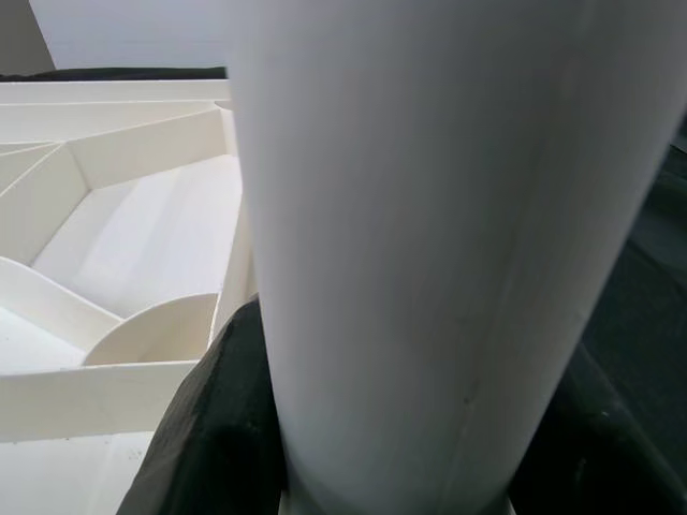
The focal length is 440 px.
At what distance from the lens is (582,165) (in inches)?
1.69

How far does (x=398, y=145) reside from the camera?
1.62 inches

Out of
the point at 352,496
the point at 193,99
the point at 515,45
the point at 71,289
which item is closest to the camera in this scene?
the point at 515,45

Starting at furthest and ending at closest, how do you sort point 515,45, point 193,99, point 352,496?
point 193,99, point 352,496, point 515,45

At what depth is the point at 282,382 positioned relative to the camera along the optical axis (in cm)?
5.6

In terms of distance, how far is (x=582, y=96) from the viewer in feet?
0.128

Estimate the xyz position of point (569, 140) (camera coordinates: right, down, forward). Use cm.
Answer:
(2.2, -1.1, 4.1)

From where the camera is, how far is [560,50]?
0.121 feet

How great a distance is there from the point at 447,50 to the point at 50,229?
237mm

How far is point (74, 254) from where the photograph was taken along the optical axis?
19.7 centimetres

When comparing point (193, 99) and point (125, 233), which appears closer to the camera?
point (125, 233)

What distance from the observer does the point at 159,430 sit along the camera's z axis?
59 mm

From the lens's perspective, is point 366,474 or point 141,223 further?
point 141,223

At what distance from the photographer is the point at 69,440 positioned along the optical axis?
13.4cm

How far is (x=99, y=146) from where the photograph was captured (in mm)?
238

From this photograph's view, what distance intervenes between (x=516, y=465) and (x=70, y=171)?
0.253 metres

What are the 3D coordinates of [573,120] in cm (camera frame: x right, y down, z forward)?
(2.2, -1.3, 4.0)

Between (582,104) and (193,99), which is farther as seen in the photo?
(193,99)

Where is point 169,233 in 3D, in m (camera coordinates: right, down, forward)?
(-0.085, -0.010, 0.207)

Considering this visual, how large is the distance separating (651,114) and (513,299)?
24mm

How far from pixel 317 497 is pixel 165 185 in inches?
8.72

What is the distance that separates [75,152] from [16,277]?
0.096 meters
